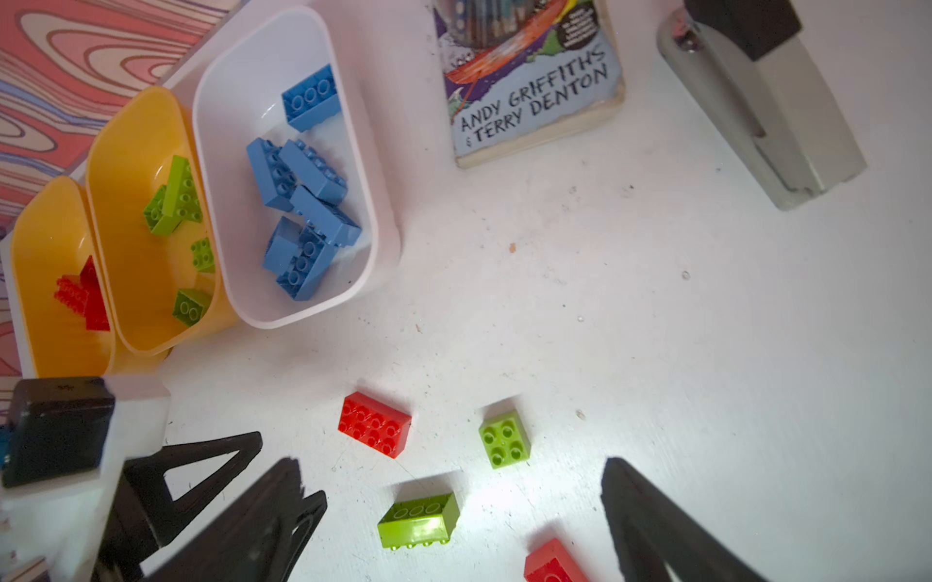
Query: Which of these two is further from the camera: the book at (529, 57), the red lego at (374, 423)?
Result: red lego
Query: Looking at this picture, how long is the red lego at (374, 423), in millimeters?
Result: 65
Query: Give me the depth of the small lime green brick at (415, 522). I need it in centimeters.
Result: 26.8
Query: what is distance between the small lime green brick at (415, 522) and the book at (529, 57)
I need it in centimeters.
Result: 35.9
